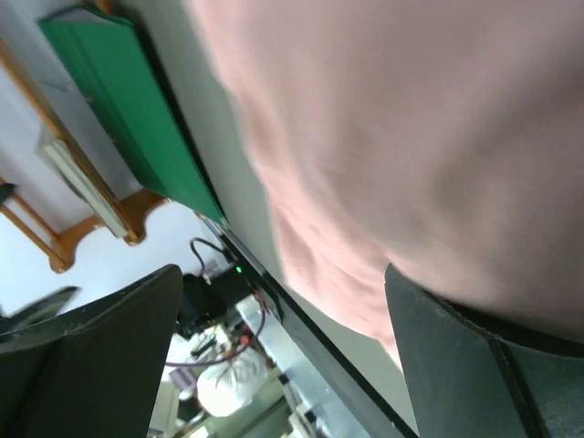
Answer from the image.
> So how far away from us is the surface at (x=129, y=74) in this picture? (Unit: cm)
44 centimeters
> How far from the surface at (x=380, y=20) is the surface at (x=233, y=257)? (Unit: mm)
582 millimeters
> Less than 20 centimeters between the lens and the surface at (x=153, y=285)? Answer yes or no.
yes
